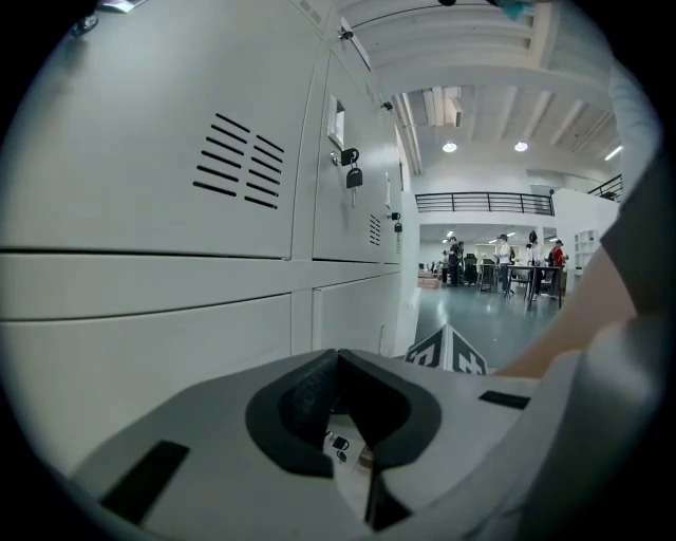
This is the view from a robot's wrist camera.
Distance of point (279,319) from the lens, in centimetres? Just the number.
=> 13.1
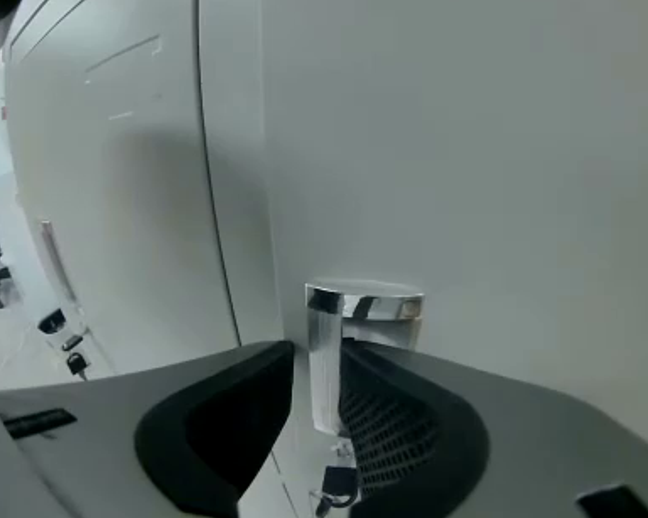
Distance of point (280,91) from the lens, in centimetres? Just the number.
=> 7.5
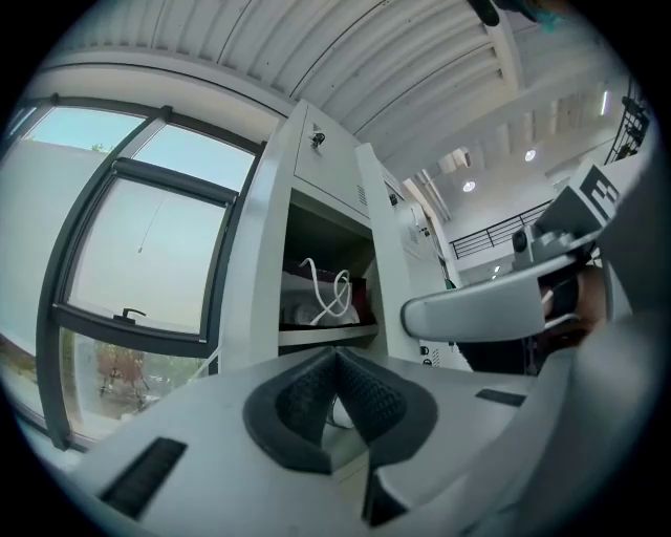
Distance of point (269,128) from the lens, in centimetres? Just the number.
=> 99.2
